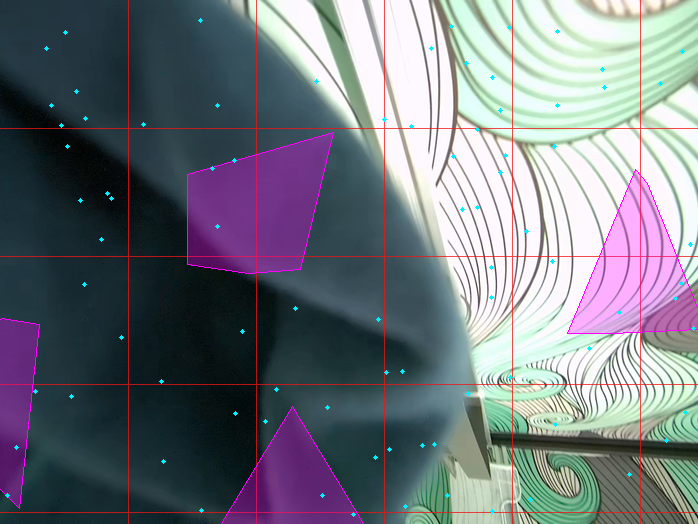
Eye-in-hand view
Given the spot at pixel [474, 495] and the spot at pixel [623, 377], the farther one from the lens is the spot at pixel [474, 495].
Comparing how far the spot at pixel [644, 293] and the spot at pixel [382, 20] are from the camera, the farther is the spot at pixel [644, 293].
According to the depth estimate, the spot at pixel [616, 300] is 14.4 inches from the camera.
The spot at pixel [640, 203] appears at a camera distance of 10.6 inches.
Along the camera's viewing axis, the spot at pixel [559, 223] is 11.6 inches out.
